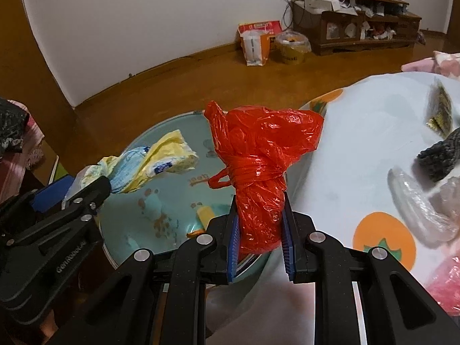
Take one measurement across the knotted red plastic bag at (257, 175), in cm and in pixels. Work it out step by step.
True size ≈ 8.0 cm
Opposite edges: (250, 253), (264, 107)
Size in pixels = √((264 - 250)² + (253 - 107)²) = 147 px
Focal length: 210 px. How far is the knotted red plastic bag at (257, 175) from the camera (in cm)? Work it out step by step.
Distance = focal length · true size / size in pixels = 210 · 8.0 / 147 = 11.4 cm
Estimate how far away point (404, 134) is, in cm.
19.1
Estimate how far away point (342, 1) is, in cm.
126.4
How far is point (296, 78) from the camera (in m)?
1.362
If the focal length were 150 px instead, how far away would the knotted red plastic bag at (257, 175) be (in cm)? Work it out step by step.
Distance = focal length · true size / size in pixels = 150 · 8.0 / 147 = 8.2 cm
